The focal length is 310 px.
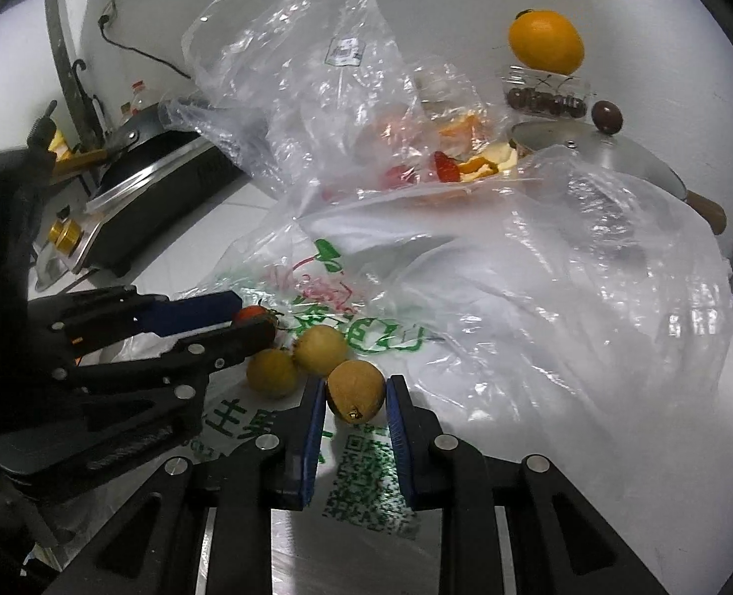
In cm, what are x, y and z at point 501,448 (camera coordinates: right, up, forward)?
(5.7, -6.3, 10.8)

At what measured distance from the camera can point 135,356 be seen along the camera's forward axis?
18.0cm

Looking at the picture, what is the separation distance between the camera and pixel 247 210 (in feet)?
1.046

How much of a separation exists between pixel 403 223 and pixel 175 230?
1.060 feet

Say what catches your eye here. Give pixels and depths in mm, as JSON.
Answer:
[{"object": "small tan-yellow round fruit", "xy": [356, 390], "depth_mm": 111}]

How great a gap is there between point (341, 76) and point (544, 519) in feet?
0.965

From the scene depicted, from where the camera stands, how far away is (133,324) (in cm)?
12.4

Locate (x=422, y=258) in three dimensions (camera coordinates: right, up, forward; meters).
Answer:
(0.027, 0.019, 0.146)

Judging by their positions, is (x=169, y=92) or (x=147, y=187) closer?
(x=147, y=187)

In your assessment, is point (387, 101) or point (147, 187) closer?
point (387, 101)

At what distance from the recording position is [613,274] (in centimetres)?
8.3

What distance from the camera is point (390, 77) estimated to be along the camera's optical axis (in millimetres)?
207

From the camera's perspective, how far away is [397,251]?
151 millimetres

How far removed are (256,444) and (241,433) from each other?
7.6 centimetres

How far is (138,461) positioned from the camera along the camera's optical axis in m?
0.062

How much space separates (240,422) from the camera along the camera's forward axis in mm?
140

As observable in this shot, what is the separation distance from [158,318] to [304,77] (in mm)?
224

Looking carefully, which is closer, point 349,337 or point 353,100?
point 349,337
